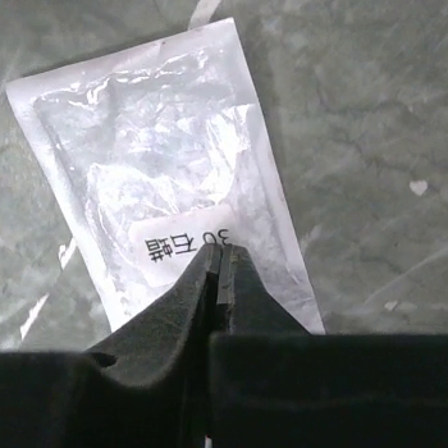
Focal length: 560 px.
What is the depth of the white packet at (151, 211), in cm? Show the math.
Real span ≈ 5.9 cm
Endpoints: (73, 234), (277, 174)
Apparent span = √((277 - 73)² + (234 - 174)²) = 213 px
Depth = focal length × real span / apparent span = 560 × 5.9 / 213 = 15.5 cm
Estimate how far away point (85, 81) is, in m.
0.140
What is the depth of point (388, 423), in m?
0.031
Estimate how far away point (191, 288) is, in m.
0.110
